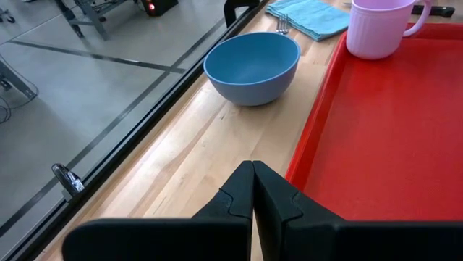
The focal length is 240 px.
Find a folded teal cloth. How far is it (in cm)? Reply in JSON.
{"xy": [309, 14], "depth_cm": 57.1}
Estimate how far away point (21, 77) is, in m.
2.868
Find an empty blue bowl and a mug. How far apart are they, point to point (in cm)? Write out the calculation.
Empty blue bowl: pixel (252, 67), depth ≈ 43.7 cm
Mug: pixel (377, 27), depth ≈ 37.0 cm
Gap in the image plane ≈ 20.0 cm
Depth gap = 43.7 - 37.0 = 6.7 cm
Distance = √(gap in the image plane² + depth gap²) = √(20.0² + 6.7²) = 21.1 cm
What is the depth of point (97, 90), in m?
2.332
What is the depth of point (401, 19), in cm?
36.1
